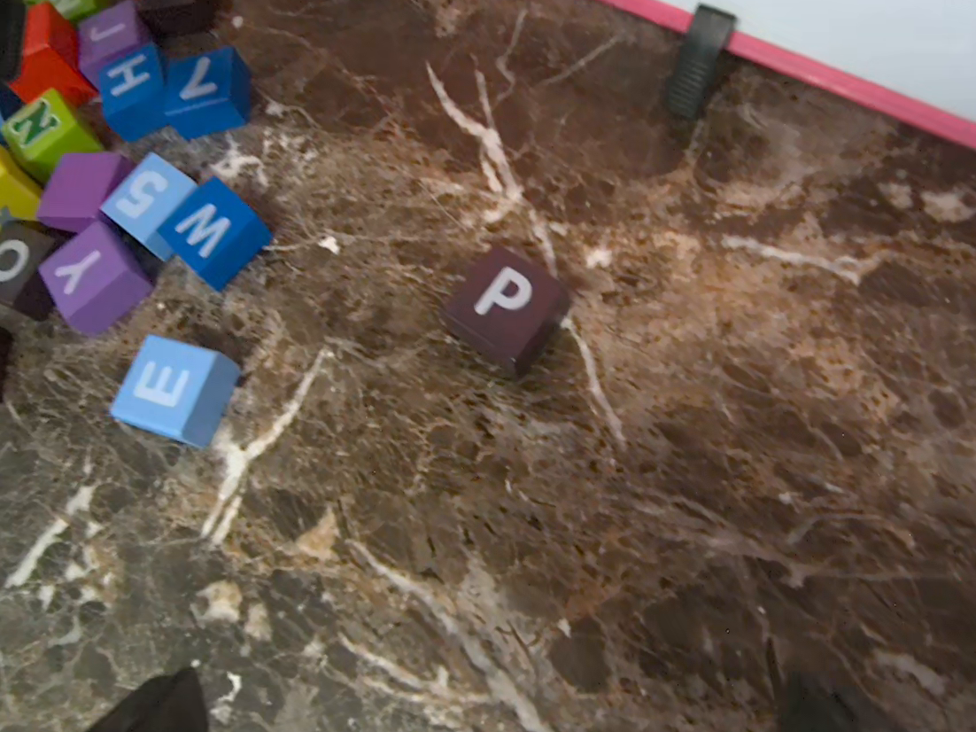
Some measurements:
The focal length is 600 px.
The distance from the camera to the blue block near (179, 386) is 20.0 centimetres.
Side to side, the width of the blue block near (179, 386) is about 3.4 centimetres.
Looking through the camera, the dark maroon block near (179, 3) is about 27.4 centimetres away.
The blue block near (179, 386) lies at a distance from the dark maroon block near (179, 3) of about 18.3 centimetres.
